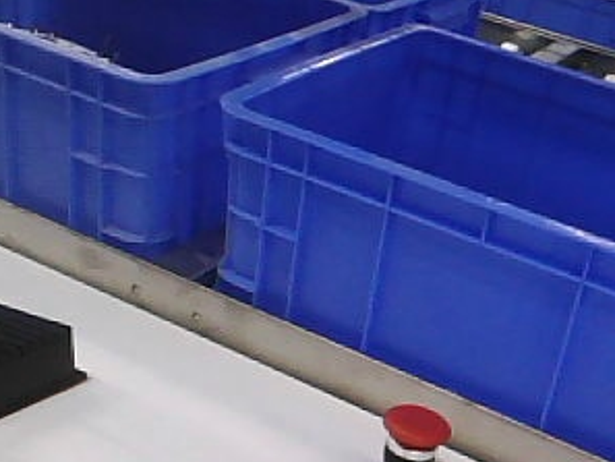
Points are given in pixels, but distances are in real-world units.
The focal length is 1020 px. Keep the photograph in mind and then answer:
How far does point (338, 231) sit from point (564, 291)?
0.16 meters

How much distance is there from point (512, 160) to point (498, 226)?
32.3cm

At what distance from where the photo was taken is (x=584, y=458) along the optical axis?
644 mm

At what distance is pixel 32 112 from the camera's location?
2.660ft

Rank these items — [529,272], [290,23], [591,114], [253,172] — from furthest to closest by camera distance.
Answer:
[290,23] → [591,114] → [253,172] → [529,272]

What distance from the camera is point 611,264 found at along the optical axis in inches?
23.48

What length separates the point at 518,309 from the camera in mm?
644

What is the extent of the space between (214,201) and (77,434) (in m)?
0.28

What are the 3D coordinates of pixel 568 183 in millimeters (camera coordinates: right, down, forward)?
(238, -44, 915)

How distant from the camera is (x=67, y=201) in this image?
83.3 centimetres

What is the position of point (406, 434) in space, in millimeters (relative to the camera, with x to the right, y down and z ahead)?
(54, 111, 551)

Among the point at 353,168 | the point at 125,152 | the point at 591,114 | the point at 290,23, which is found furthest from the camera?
the point at 290,23

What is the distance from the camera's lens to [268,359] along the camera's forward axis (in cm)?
75.7

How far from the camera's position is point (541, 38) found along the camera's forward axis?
5.201ft

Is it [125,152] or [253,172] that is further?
[125,152]

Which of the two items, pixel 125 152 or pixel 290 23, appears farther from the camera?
pixel 290 23

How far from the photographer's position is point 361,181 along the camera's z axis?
0.67 m

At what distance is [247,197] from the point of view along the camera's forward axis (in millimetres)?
731

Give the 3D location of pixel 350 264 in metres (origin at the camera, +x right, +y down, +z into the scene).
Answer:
(0.030, 0.023, 0.704)

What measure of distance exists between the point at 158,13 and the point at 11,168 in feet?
1.04

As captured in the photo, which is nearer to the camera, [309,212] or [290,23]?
[309,212]

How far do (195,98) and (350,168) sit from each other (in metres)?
0.16

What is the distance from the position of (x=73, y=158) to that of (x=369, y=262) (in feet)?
0.84
